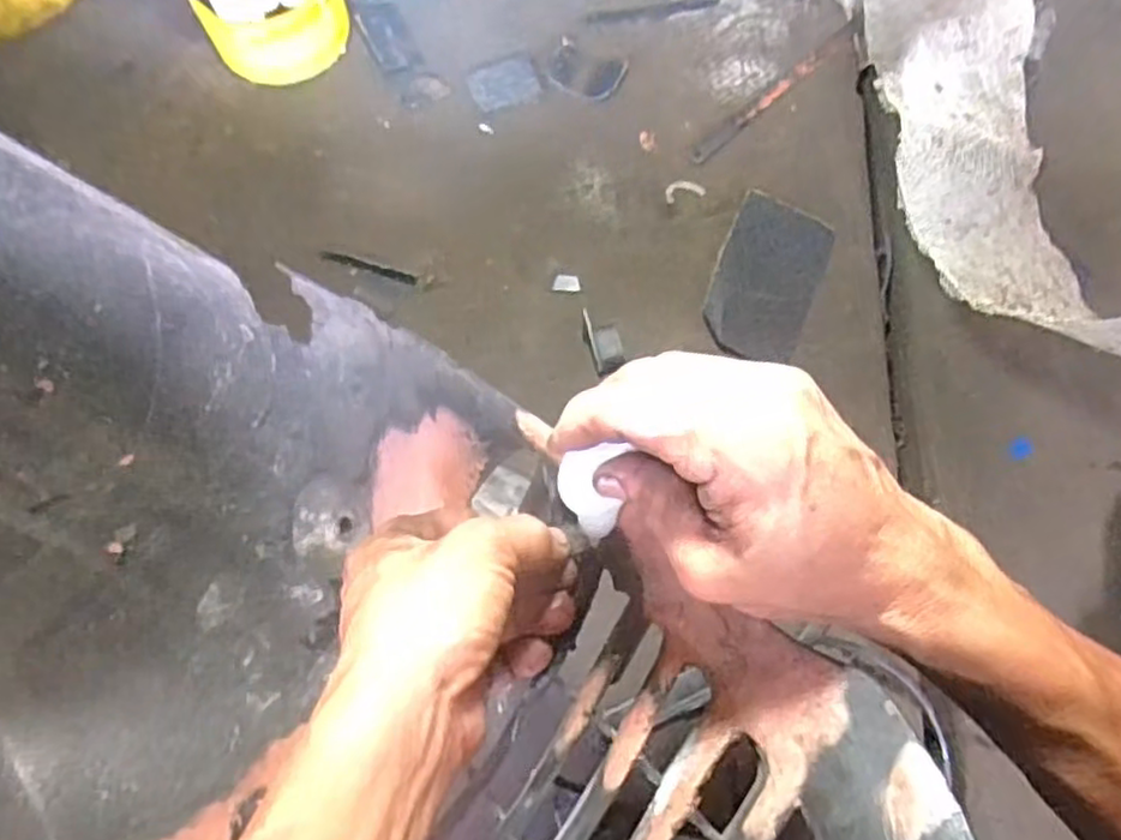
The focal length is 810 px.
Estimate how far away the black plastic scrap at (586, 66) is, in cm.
61.6
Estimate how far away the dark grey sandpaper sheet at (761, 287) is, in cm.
55.9
